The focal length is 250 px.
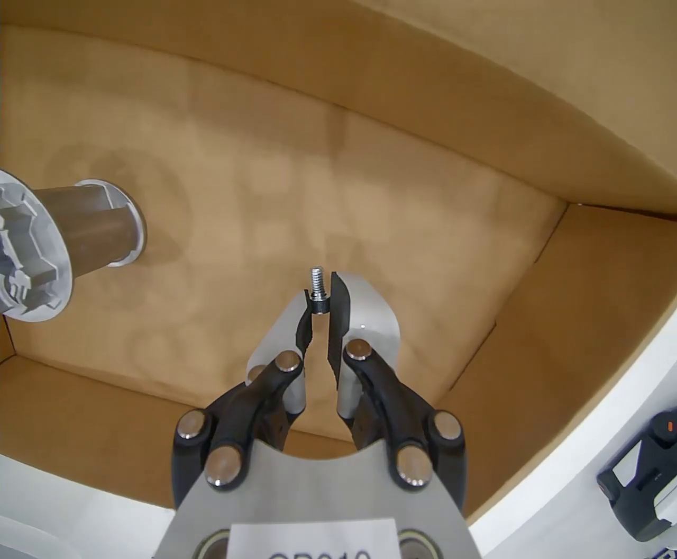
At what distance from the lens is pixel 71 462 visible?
0.13 metres

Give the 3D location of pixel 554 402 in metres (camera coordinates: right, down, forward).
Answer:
(0.111, 0.061, 0.118)

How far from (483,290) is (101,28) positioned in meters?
0.23

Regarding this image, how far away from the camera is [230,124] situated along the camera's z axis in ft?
0.39

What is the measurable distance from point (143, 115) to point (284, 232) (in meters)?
0.09

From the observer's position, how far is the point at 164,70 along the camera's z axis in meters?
0.11

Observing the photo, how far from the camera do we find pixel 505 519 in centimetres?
25.5

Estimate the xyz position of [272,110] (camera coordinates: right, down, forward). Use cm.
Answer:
(-2.8, -8.0, 11.8)

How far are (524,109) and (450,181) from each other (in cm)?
6.1

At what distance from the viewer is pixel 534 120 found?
2.77 inches

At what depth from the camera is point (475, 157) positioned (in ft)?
0.39

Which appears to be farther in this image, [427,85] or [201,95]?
[201,95]

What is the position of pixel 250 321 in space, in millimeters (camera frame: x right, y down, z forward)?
(-50, 28, 160)

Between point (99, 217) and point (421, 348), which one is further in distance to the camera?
point (421, 348)

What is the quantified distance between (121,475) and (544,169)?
0.860 ft

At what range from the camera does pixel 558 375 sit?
4.73 inches

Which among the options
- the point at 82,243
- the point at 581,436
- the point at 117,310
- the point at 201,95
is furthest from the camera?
the point at 581,436

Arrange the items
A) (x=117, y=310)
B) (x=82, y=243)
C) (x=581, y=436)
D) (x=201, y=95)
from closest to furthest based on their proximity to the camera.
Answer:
(x=82, y=243)
(x=201, y=95)
(x=117, y=310)
(x=581, y=436)

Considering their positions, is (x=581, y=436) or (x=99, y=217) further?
(x=581, y=436)

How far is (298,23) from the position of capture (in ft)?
0.21

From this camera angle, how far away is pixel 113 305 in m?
0.16

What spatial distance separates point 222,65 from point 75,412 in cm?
21.9

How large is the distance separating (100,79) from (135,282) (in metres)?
0.11
